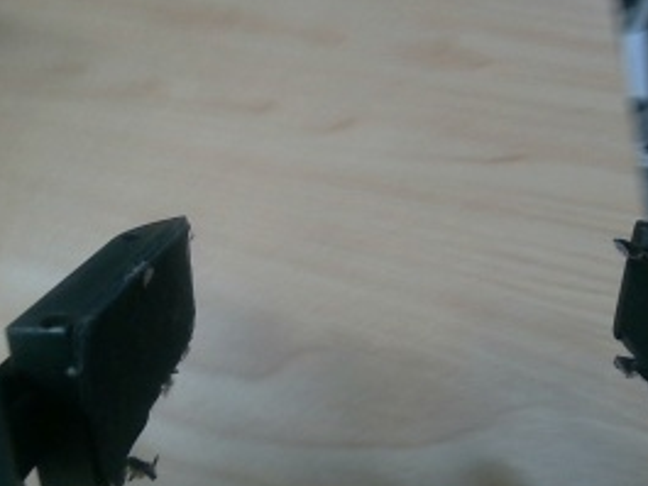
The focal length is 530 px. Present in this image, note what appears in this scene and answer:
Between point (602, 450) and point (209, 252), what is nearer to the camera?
point (602, 450)

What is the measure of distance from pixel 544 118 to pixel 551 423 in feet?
0.422

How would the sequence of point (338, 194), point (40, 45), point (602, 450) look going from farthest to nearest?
point (40, 45) → point (338, 194) → point (602, 450)

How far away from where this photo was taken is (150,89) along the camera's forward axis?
0.220m

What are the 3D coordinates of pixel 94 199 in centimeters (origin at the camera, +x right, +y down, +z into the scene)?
(-7.5, -1.5, 17.8)

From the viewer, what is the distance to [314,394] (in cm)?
13.4

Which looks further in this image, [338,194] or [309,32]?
[309,32]

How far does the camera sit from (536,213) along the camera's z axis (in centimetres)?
17.4

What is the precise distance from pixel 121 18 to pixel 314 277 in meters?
0.184

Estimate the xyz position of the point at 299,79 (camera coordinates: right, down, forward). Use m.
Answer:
(-0.010, -0.070, 0.225)

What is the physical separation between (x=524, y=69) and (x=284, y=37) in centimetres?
11.2

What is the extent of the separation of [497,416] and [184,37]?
0.693ft

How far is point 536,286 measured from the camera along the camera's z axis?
0.508 ft

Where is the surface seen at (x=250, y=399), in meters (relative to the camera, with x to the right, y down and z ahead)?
(-0.018, 0.038, 0.133)

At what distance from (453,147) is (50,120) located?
0.153 metres

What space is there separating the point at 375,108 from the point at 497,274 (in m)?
0.090

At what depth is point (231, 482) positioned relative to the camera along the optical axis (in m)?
0.120

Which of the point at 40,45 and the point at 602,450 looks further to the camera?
the point at 40,45

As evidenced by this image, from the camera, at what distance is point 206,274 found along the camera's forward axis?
6.21 inches

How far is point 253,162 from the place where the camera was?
19.1 cm

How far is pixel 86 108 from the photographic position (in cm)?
21.1

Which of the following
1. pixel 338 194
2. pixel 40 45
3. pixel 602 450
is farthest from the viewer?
pixel 40 45

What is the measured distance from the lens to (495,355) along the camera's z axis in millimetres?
140
